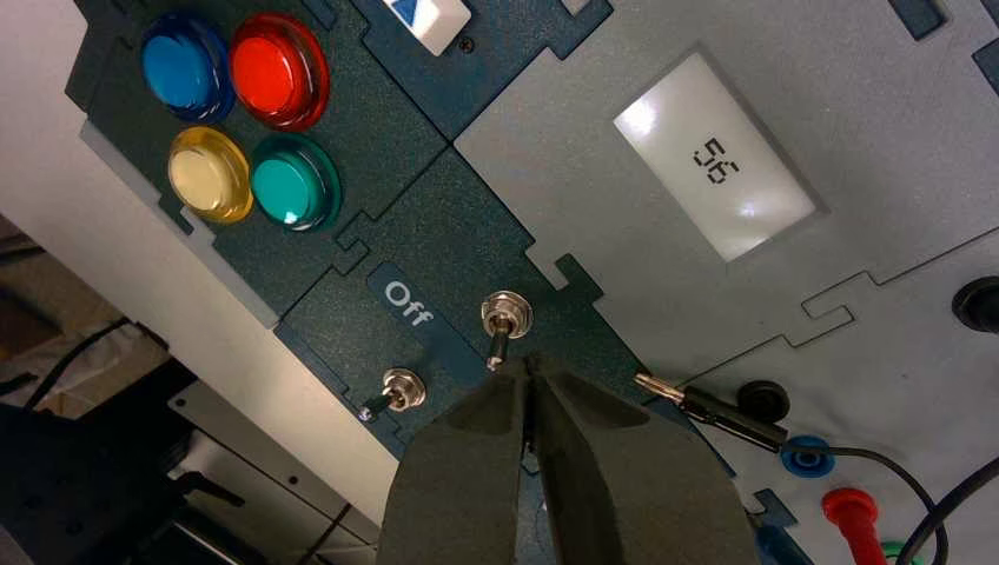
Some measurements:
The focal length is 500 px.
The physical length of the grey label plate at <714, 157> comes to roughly 5 centimetres.
